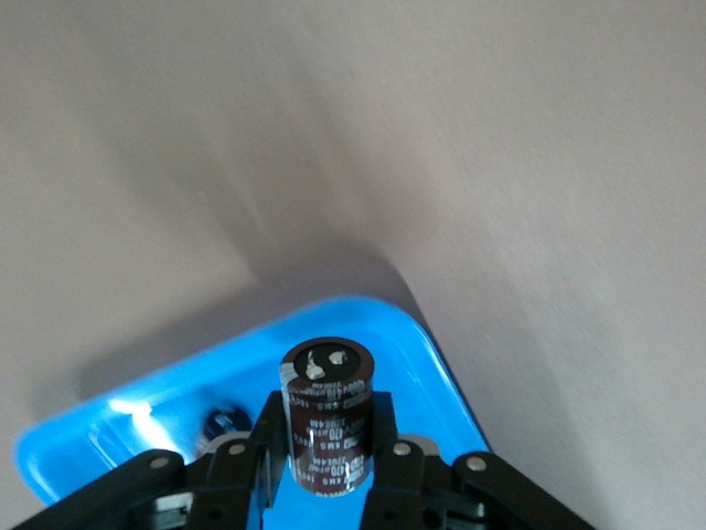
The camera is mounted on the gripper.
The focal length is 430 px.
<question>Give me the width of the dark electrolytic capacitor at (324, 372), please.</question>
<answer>26 mm.</answer>
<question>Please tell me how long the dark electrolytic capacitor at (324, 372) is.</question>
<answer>52 mm.</answer>
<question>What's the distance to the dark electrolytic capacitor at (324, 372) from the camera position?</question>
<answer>131 mm.</answer>
